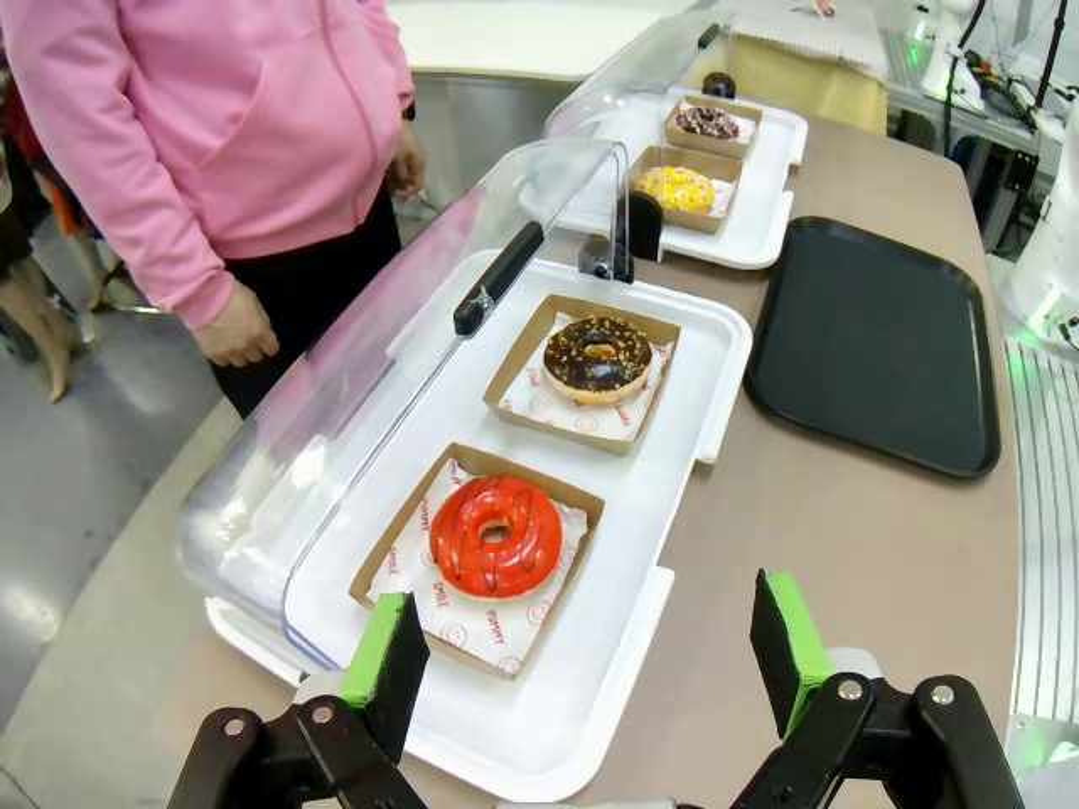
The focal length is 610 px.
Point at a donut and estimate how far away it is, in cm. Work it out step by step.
Position in the image: (496, 531)
Opposite edges: (430, 537), (560, 537)
Size in pixels = 560 - 430 = 130 px
Real size: about 9.0 cm
Distance = focal length * real size / size in pixels = 610 * 9.0 / 130 = 42.2 cm
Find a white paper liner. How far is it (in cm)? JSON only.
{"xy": [496, 631], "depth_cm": 40.3}
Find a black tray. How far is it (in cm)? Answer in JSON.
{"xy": [870, 346], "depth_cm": 56.2}
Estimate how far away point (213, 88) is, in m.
0.506
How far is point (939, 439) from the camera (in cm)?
48.8
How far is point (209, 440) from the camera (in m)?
1.720
